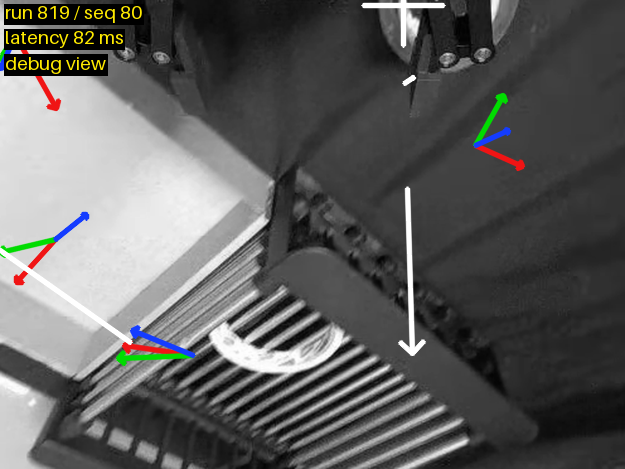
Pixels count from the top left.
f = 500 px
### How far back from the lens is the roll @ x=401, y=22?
21.7 cm

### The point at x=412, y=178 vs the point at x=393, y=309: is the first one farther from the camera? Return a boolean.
True

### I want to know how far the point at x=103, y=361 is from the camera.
33.7 cm

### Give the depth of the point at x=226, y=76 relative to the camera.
25.4 cm

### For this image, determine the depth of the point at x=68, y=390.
34.0 cm

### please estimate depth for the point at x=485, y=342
37.8 cm

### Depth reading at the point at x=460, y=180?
29.2 cm

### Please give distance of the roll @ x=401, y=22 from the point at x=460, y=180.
10.8 cm

